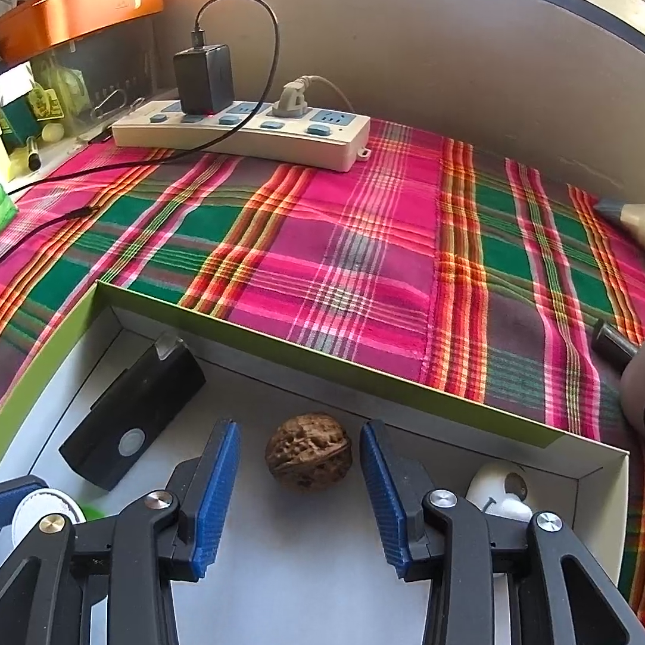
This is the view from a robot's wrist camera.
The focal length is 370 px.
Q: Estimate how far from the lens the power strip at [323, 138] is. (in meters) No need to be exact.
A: 0.24 m
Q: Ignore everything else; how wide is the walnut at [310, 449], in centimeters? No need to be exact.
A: 3 cm
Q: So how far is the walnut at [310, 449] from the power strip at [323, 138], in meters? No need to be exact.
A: 0.23 m
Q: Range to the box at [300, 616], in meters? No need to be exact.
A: 0.10 m
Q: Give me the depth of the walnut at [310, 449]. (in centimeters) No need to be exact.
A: 11 cm
